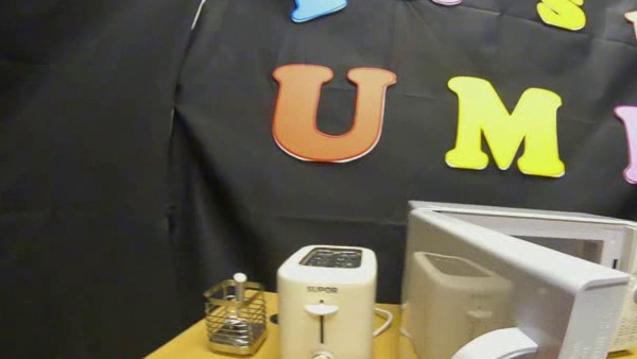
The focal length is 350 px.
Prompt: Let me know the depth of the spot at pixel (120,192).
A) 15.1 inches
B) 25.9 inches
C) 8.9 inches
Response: B

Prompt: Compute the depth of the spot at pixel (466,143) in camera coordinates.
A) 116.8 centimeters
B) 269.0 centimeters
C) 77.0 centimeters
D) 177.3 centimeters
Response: C

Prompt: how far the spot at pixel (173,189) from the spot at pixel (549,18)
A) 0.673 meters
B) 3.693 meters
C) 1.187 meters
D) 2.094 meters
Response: C

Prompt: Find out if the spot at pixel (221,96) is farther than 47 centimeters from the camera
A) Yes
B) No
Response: A

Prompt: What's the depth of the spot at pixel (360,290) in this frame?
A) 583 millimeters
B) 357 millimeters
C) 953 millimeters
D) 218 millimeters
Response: B

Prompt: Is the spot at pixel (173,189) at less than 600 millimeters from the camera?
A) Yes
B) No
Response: B

